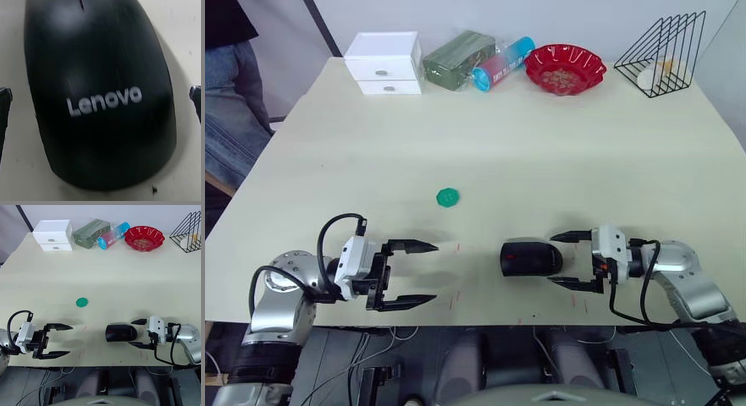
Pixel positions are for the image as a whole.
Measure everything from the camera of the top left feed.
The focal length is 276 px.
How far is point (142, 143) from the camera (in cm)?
10.2
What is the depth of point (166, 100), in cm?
10.9
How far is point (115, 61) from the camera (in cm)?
10.9
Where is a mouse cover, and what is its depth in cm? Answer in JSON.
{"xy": [96, 87], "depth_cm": 10.3}
